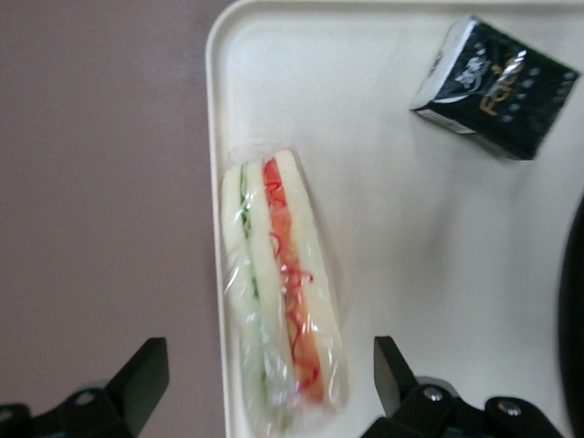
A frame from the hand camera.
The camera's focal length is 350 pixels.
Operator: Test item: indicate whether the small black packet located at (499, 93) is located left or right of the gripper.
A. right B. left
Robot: A
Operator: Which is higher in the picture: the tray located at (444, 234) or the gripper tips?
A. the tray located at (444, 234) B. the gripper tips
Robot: A
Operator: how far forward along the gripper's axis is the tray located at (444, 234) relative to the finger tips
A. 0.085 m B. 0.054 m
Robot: A
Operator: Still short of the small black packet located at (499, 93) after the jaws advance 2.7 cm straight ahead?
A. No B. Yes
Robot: B
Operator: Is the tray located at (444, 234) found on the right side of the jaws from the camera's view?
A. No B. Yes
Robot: B
